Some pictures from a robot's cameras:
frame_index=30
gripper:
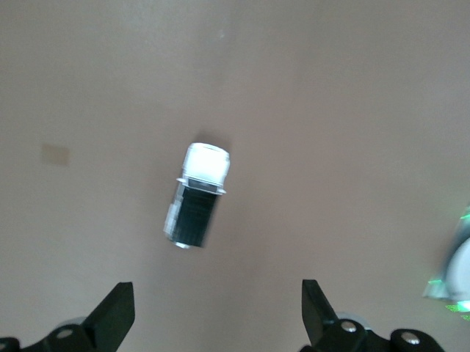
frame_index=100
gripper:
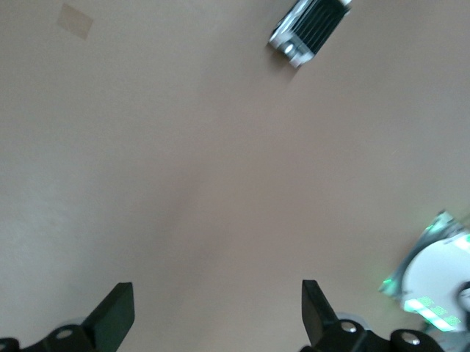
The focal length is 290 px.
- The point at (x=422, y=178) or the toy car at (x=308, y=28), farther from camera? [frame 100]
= point at (x=422, y=178)
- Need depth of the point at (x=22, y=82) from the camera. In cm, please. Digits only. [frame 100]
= 30
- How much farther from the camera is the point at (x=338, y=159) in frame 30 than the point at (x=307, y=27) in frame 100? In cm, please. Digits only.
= 8
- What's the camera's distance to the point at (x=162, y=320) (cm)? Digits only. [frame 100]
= 43
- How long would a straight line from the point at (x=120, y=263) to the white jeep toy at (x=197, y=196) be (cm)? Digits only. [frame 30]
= 15
